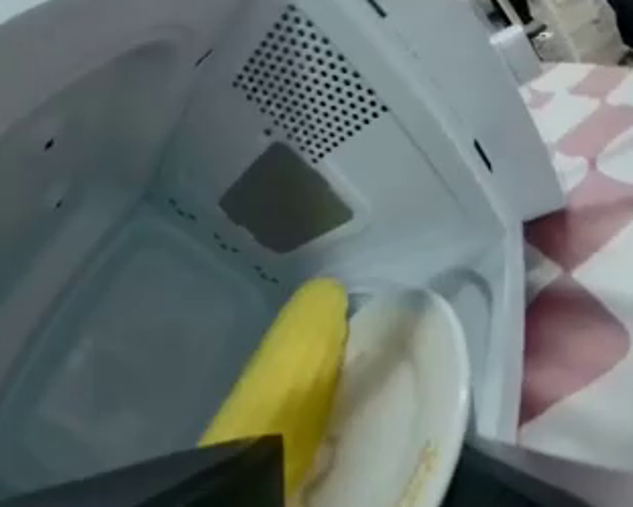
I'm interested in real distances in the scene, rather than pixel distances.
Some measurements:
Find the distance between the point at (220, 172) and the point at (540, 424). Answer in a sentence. The point at (220, 172) and the point at (540, 424) sit about 25.1 cm from each other.
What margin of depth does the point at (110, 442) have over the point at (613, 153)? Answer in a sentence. From the viewpoint, the point at (110, 442) is farther than the point at (613, 153) by approximately 3.8 cm.
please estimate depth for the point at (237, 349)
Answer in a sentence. Seen from the camera, the point at (237, 349) lies at a depth of 30.3 cm.
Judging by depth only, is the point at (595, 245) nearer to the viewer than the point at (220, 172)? yes
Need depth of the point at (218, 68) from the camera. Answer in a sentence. The point at (218, 68) appears at a camera distance of 15.1 cm.
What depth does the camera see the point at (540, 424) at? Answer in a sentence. From where the picture was taken, the point at (540, 424) is about 11.7 cm away.
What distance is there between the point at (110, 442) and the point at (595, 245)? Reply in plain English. Straight-line distance, the point at (110, 442) to the point at (595, 245): 40.1 cm.
